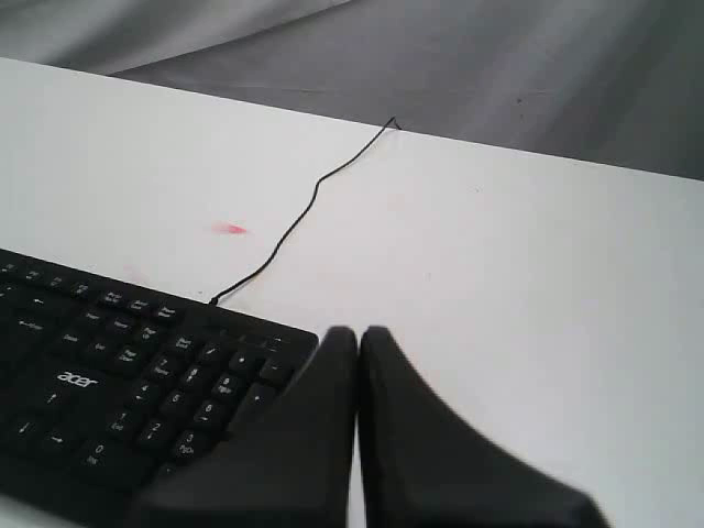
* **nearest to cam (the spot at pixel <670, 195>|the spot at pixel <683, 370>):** The spot at pixel <683, 370>.
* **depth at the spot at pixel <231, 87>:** 1255 mm.
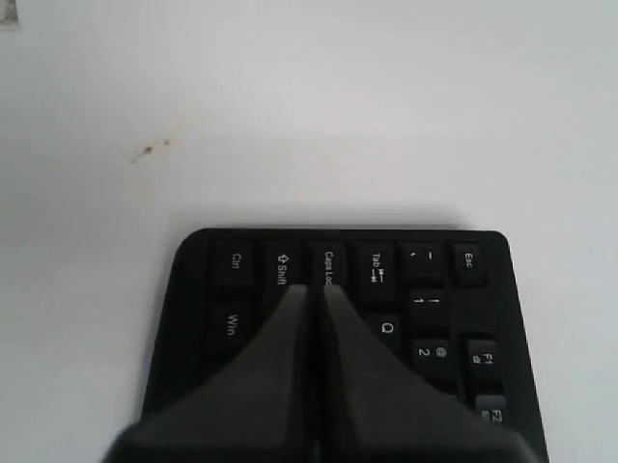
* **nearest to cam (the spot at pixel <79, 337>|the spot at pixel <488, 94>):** The spot at pixel <79, 337>.
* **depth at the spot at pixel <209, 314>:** 182 mm.
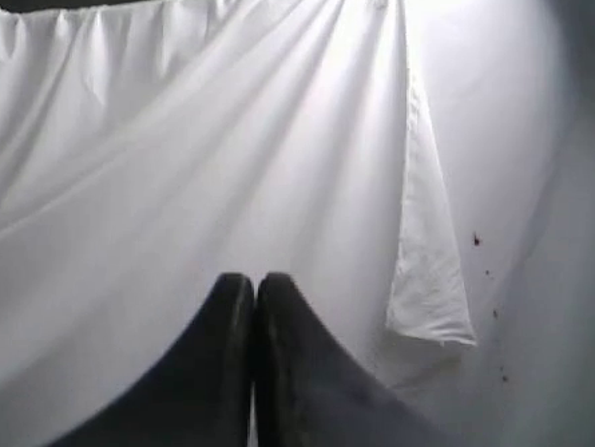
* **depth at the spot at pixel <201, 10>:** 1235 mm.
